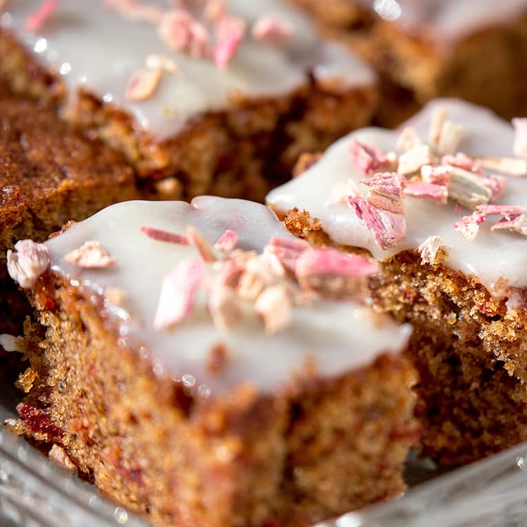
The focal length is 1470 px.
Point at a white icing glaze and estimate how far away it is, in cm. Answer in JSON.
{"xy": [501, 248], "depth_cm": 20.1}
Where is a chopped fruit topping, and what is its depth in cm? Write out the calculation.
Pixel: (334, 273)
Opposite edges: (296, 267), (375, 273)
Size in the image = √((375 - 296)² + (273 - 267)²) = 79 px
True size ≈ 1.0 cm
Depth = focal length × true size / size in the image = 1470 × 1.0 / 79 = 18.6 cm
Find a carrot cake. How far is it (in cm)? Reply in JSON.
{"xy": [512, 267], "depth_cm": 19.8}
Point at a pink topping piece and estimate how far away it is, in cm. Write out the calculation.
Pixel: (333, 263)
Opposite edges: (296, 262), (377, 266)
Size in the image = √((377 - 296)² + (266 - 262)²) = 81 px
True size ≈ 1.0 cm
Depth = focal length × true size / size in the image = 1470 × 1.0 / 81 = 18.1 cm
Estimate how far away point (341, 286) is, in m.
0.19
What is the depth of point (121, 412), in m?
0.19
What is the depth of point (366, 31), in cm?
27.6
